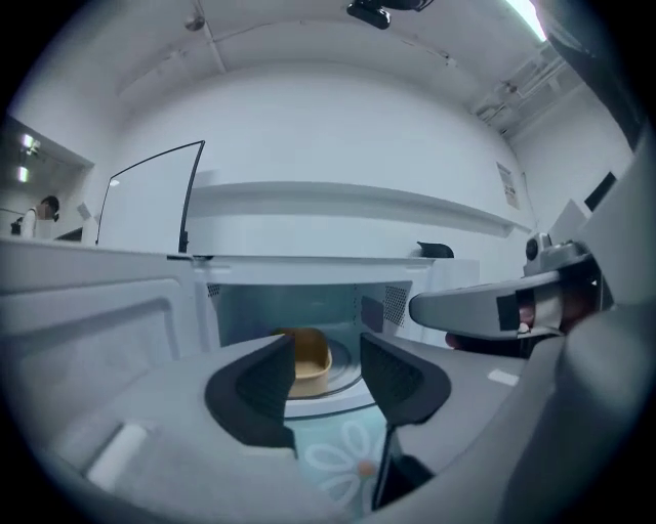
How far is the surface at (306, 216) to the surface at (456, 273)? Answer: approx. 903 mm
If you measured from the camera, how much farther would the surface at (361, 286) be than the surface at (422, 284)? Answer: approx. 187 mm
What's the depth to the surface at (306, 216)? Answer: approx. 982 mm
